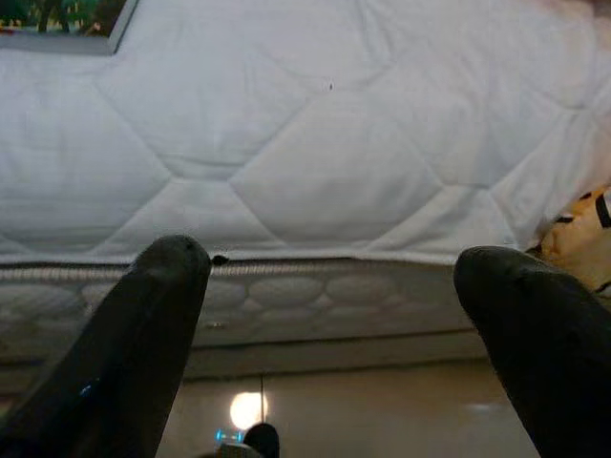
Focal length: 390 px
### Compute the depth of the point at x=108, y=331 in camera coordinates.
0.060 m

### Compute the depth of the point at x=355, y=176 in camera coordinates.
0.281 m

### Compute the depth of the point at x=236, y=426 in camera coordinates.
0.705 m

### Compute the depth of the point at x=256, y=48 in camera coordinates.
0.296 m

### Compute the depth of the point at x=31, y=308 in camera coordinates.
0.335 m

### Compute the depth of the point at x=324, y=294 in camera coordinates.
0.370 m

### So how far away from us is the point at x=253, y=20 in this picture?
0.310 m

